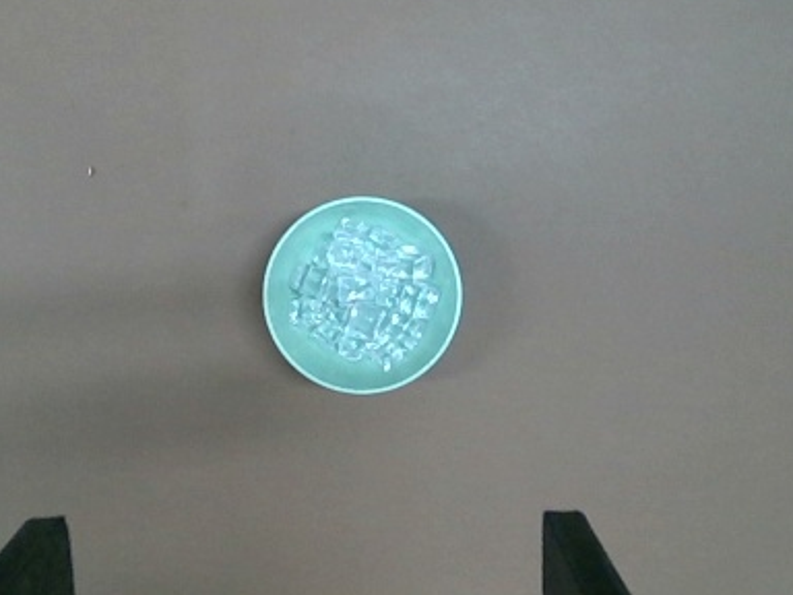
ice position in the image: (360, 288)
